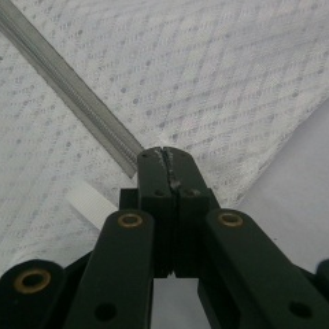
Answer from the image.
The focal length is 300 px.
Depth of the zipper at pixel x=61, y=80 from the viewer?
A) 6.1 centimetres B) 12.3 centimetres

B)

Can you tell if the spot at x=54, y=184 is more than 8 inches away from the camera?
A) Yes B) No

B)

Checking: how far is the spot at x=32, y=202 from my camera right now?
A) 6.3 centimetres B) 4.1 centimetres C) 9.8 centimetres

C)

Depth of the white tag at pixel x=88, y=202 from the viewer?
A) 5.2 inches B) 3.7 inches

B)

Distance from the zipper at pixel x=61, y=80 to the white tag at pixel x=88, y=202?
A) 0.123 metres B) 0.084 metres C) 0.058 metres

C)

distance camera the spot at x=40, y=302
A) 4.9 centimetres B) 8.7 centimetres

A)

